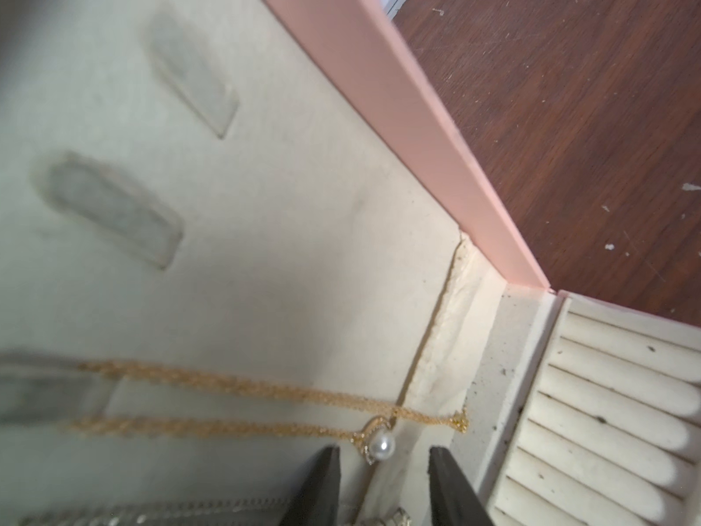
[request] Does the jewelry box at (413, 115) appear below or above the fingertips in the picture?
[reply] above
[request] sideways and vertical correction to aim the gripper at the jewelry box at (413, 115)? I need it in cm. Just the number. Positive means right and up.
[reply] [0.8, 8.9]
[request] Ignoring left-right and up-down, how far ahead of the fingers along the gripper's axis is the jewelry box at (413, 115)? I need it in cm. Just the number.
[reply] 1.7
